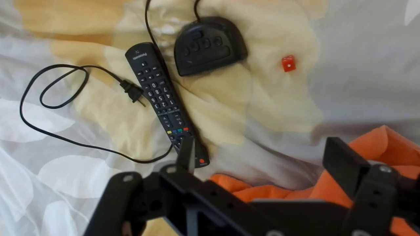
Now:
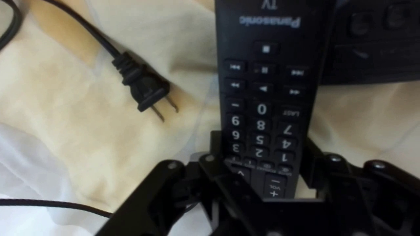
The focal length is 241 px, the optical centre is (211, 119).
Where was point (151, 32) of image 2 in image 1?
[130, 71]
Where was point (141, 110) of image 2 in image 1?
[133, 102]
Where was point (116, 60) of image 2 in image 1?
[121, 83]
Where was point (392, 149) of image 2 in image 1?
[248, 102]
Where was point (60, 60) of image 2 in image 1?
[102, 88]
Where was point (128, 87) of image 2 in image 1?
[127, 93]
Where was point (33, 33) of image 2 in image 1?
[92, 79]
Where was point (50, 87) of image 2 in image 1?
[100, 99]
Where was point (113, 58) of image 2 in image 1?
[119, 83]
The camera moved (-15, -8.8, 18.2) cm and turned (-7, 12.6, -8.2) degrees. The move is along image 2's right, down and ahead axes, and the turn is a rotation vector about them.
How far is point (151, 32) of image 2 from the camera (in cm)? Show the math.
Same point in image 1: (130, 71)
Lens distortion: small
With the camera's turn undone = (130, 71) rotated by (7, -12.6, 8.2) degrees = (72, 15)
Shift in x = 72 − 151 = -79 px
Pixels from centre = 72 − 211 = -139 px
Depth = (focal length × move right − pixels from centre × move ahead) / shift = (241 × (-15) − (-139) × 18.2) / (-79) = (-3615 − (-2529.8)) / (-79) = -1085.2 / (-79) = 13.7 cm
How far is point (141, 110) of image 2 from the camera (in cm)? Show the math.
Same point in image 1: (133, 102)
Lens distortion: small
With the camera's turn undone = (133, 102) rotated by (7, -12.6, 8.2) degrees = (73, 52)
Shift in x = 73 − 141 = -68 px
Pixels from centre = 73 − 211 = -138 px
Depth = (focal length × move right − pixels from centre × move ahead) / shift = (241 × (-15) − (-138) × 18.2) / (-68) = (-3615 − (-2511.6)) / (-68) = -1103.4 / (-68) = 16.2 cm
